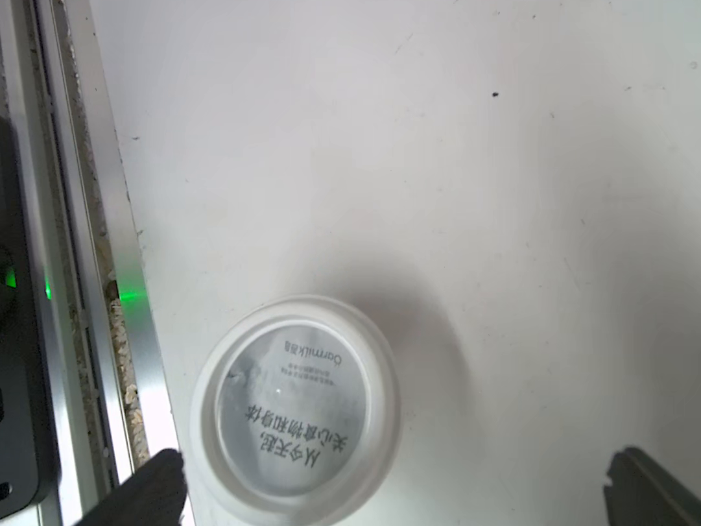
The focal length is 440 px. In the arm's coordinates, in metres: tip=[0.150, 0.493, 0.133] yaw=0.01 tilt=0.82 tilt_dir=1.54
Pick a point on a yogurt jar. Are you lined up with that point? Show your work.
Yogurt jar: at (292, 444)
Going straight down, the gripper lands at: (389, 447)
Offset right in the picture ≈ -0.032 m
Offset up in the picture ≈ 0.000 m
Picture right, in the arm's axes = (cos(yaw), sin(yaw)) = (cos(0.01), sin(0.01)) = (1.000, 0.010)
Picture up, in the arm's axes = (-sin(yaw), cos(yaw)) = (-0.010, 1.000)
Move = offset right · picture right + offset up · picture up = -0.032 · (1.000, 0.010) + 0.000 · (-0.010, 1.000) = (-0.032, 0.000) m
Goal = tip + move = (0.150, 0.493) + (-0.032, 0.000) = (0.118, 0.493) m
Length of the move = √((-0.032)² + 0.000²) = 0.032 m
Lined up (within 0.02 m)? 0.032 ≥ 0.02, so no
